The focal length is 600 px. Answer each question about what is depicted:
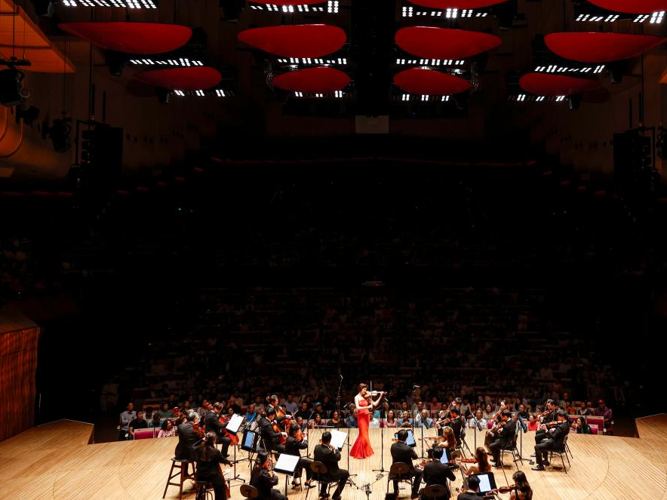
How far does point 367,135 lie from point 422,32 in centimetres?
1129

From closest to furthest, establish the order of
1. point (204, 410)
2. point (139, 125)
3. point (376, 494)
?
point (376, 494)
point (204, 410)
point (139, 125)

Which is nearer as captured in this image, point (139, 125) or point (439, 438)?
point (439, 438)

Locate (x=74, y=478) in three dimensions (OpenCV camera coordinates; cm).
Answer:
(-382, 337, 907)

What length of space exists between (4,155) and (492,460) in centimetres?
916

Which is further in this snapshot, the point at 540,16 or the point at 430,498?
the point at 540,16

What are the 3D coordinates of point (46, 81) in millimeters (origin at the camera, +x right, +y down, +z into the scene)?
(-5303, -3127, 11364)

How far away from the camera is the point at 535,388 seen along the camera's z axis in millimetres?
13614

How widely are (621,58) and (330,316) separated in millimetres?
9827

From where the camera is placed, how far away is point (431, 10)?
8.91 m

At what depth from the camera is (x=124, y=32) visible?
8947mm

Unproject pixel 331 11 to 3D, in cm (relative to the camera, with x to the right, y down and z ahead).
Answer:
(-3, -361, 915)

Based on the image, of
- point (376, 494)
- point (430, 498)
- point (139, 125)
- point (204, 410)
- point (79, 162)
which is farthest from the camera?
point (139, 125)

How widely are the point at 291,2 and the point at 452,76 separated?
4.80 meters

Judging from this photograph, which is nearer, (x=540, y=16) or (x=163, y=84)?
(x=163, y=84)

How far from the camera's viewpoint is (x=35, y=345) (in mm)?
11968

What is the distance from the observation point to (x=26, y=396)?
38.5 ft

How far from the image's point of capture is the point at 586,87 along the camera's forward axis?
12.1 meters

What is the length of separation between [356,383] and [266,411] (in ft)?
14.9

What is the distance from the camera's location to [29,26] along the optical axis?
7836 mm

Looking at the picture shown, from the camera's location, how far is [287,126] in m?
23.4

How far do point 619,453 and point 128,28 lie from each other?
10.2 m

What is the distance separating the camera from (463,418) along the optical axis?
9986 millimetres
